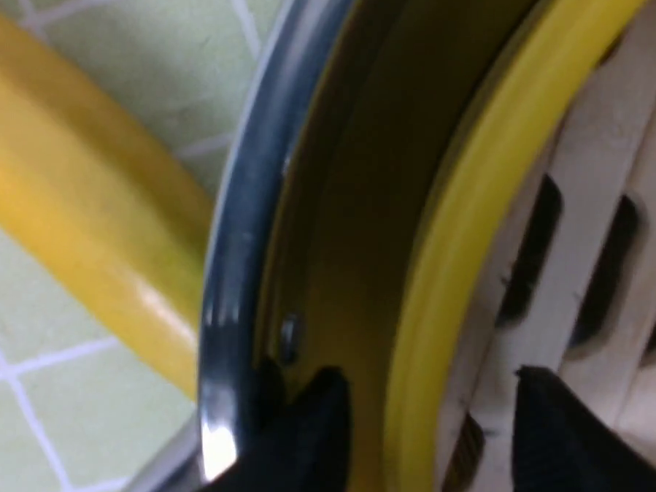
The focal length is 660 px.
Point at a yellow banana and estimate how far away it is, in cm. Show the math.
Position in the image: (60, 168)
Edges: (22, 245), (132, 120)
Span in the image = √((132 - 22)² + (245 - 120)²) = 167 px
Physical span ≈ 3.2 cm
Depth = focal length × physical span / span in the image = 660 × 3.2 / 167 = 12.6 cm
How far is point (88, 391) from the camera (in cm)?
16.9
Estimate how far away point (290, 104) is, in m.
0.076
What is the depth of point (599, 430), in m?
0.092
